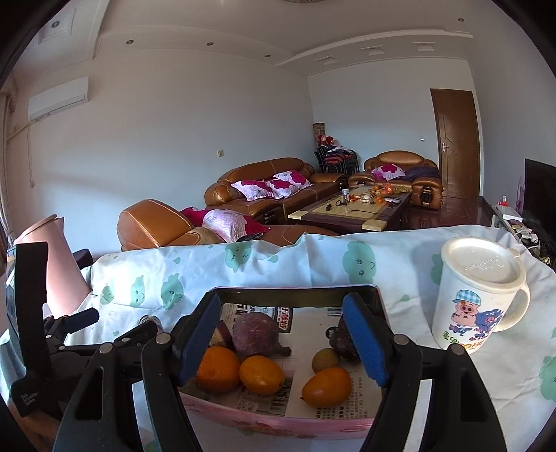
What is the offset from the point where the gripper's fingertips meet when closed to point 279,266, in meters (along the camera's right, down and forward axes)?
(-0.003, -0.001, 0.146)

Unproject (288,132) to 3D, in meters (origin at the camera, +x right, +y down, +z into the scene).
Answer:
(0.143, -1.995, 3.623)

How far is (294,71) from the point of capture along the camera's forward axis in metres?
3.423

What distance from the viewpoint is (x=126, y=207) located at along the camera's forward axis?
188.7 cm

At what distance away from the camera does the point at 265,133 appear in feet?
10.610

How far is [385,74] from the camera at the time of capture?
110.82 inches

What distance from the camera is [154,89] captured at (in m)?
1.780

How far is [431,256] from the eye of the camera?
233mm

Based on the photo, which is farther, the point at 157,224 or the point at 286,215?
the point at 286,215

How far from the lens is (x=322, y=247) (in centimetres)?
28.7

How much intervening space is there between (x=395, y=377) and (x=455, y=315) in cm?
14.2

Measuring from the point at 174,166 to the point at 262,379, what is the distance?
8.694 feet

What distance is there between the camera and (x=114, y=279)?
0.337 metres

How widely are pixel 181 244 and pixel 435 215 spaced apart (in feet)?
10.348

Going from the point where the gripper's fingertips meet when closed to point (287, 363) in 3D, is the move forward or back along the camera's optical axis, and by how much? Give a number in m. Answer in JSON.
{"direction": "forward", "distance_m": 0.058}

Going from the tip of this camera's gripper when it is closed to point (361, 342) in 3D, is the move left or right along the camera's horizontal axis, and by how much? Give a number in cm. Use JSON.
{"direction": "right", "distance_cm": 3.5}

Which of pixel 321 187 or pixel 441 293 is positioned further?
pixel 321 187

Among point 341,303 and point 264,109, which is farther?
point 264,109

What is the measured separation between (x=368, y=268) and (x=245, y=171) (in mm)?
2790

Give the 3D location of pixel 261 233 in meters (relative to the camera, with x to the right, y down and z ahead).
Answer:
(-0.141, -0.048, 1.578)

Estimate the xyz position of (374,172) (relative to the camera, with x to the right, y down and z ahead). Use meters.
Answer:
(1.539, -1.099, 3.129)

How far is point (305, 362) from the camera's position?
0.185 meters

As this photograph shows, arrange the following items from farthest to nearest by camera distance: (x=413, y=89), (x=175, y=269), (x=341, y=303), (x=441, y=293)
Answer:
(x=413, y=89)
(x=175, y=269)
(x=341, y=303)
(x=441, y=293)

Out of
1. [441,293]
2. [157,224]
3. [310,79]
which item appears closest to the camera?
[441,293]

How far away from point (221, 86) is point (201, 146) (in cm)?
105.9

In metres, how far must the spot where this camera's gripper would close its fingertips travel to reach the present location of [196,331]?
0.062

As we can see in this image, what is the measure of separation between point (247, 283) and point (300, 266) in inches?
2.85
